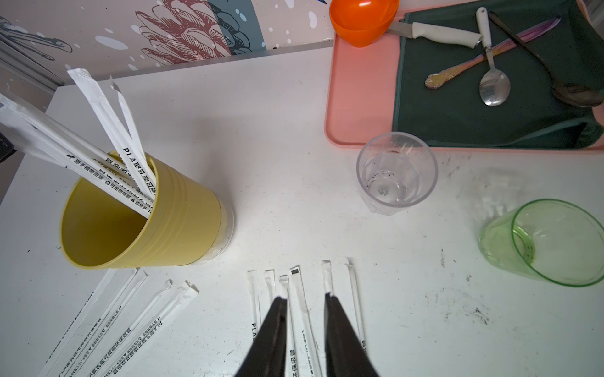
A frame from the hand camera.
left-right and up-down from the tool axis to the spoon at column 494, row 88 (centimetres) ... right 28 / up 7
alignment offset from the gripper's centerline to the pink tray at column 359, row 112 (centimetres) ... right 9 / up 3
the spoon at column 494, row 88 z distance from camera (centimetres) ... 32
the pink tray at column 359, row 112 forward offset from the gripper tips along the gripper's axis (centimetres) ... 31
